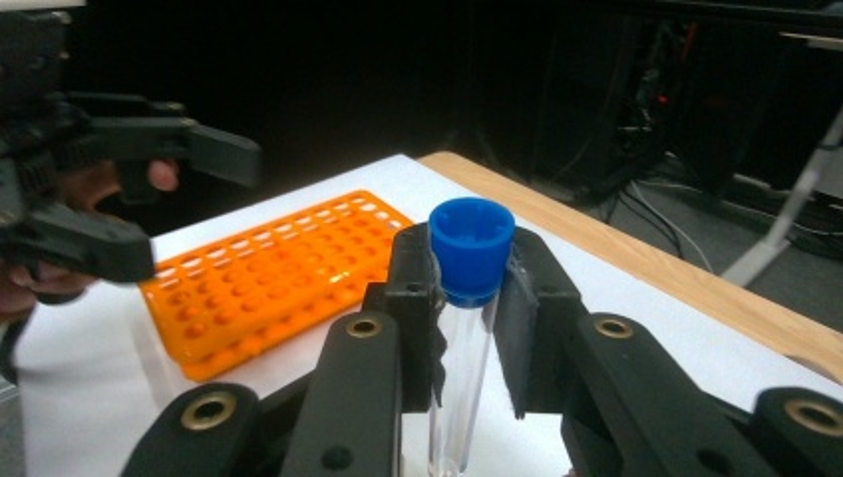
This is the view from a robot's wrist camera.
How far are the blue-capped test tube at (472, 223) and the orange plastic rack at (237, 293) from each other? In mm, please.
330
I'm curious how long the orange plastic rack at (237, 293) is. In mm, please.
238
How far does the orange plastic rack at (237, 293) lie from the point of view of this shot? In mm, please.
366
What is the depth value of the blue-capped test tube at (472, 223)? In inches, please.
3.4
